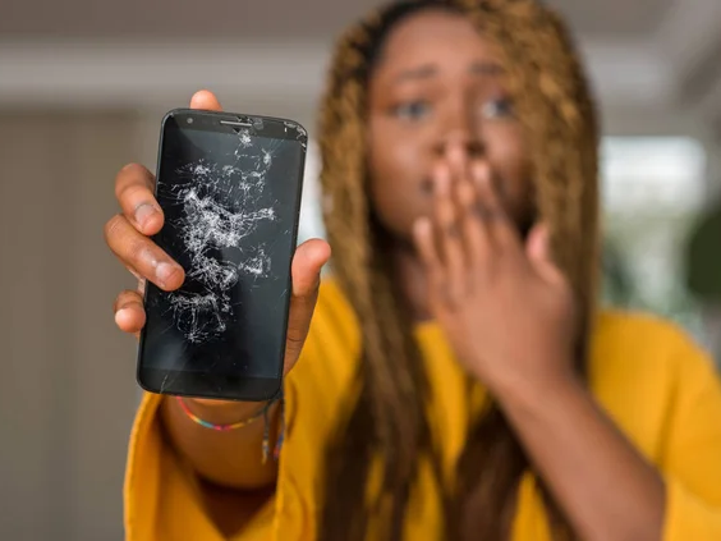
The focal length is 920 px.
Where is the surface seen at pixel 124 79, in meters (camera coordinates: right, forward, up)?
(-0.75, 2.94, 0.61)

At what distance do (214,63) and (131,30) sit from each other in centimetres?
28

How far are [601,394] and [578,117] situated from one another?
176 mm

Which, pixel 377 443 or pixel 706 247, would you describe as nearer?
pixel 377 443

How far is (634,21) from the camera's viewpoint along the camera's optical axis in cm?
270

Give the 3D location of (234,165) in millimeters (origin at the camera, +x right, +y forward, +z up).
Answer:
(-41, 303, 34)

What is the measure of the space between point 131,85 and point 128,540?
9.09 feet

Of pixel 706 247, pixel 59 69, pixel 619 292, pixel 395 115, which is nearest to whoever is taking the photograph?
pixel 395 115

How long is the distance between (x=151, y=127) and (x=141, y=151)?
104 mm

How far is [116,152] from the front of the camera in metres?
3.03

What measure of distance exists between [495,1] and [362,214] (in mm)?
167

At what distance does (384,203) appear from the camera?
554mm

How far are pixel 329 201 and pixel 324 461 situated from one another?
0.57 ft

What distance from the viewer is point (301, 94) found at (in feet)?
9.72

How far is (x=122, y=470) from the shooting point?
37 cm

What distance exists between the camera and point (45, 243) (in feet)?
9.75

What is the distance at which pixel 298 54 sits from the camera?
2903mm

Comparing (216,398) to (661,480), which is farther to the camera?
(661,480)

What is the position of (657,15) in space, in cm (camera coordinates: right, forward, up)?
(85, 264, 73)

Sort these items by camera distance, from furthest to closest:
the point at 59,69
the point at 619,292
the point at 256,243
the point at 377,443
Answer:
1. the point at 59,69
2. the point at 619,292
3. the point at 377,443
4. the point at 256,243

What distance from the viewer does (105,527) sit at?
263 cm

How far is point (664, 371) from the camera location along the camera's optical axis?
0.57 m
